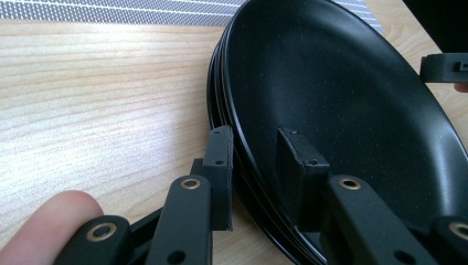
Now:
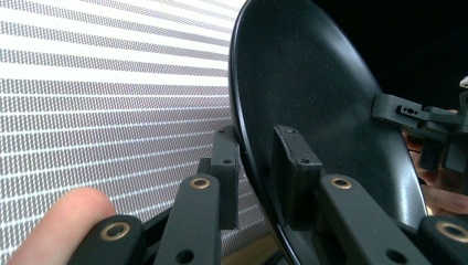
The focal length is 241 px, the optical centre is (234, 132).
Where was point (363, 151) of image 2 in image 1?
moved
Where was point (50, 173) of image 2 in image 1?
out of view
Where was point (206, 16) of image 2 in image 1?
out of view
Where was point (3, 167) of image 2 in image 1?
out of view
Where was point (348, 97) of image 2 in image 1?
moved
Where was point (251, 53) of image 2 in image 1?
moved
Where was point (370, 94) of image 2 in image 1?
moved
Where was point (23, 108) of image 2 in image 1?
out of view
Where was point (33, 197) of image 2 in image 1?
out of view
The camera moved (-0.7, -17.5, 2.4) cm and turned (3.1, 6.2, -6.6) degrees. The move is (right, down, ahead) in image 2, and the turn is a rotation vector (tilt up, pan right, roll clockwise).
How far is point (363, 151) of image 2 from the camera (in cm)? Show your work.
Match in image 1: it moved, so can't triangulate
Estimated depth ≈ 20.0 cm
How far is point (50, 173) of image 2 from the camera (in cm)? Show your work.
Match in image 1: out of view, so can't triangulate
Estimated depth ≈ 14.2 cm
